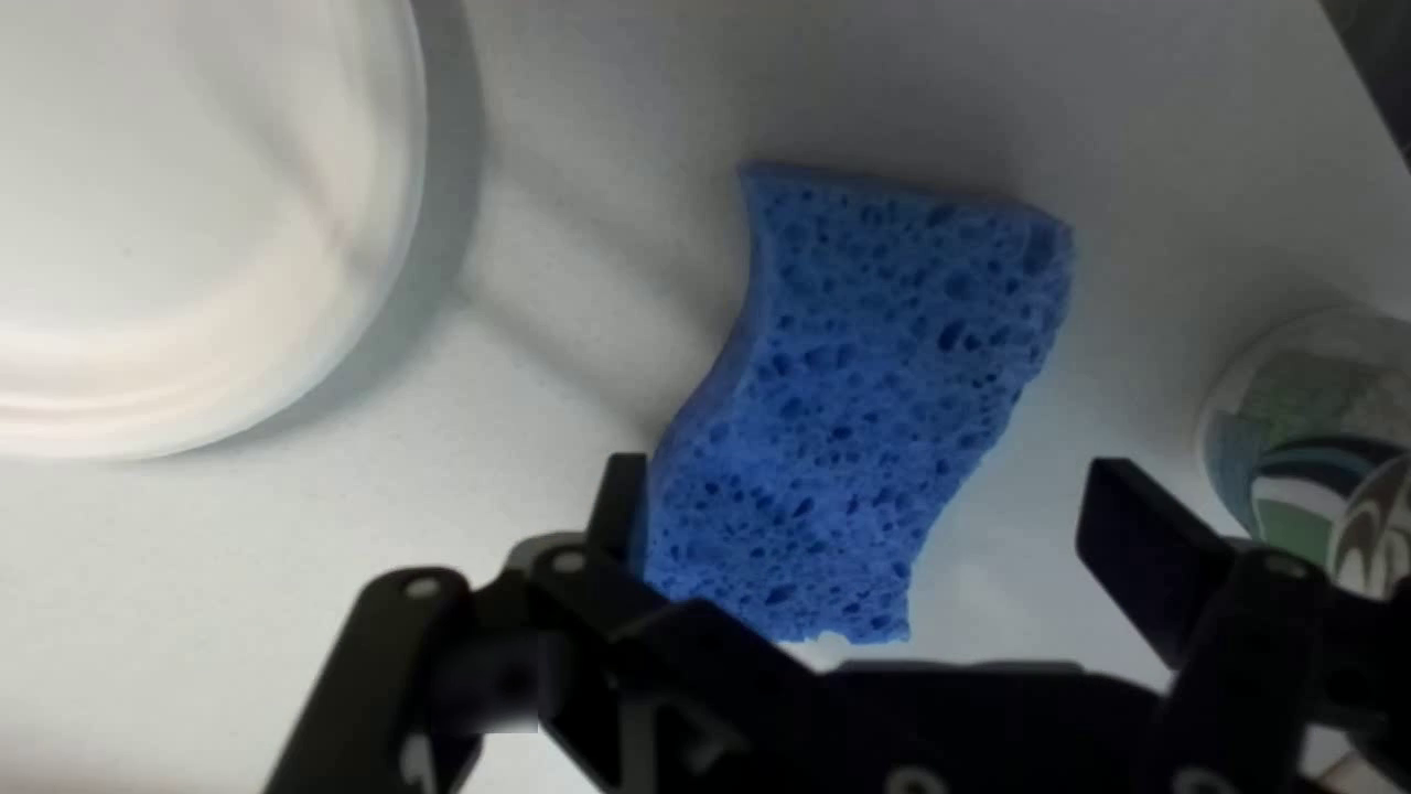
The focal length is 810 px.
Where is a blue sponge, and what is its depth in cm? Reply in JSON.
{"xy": [835, 428], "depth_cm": 17.0}
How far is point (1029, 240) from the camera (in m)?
0.161
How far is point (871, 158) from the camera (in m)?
0.170
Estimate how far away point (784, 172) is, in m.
0.154
